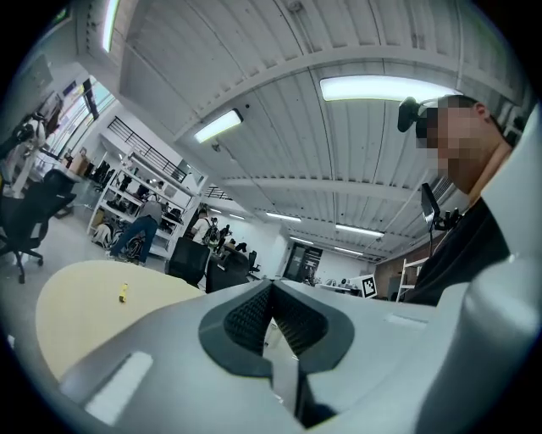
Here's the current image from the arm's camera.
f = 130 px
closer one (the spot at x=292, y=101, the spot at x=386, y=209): spot at x=292, y=101
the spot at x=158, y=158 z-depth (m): 5.91
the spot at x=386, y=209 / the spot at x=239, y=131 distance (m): 3.34
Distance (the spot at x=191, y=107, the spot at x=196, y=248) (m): 2.42
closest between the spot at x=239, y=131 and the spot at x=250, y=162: spot at x=239, y=131
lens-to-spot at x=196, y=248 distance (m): 1.60
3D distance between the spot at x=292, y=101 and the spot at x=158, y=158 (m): 8.72
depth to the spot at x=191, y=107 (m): 1.64
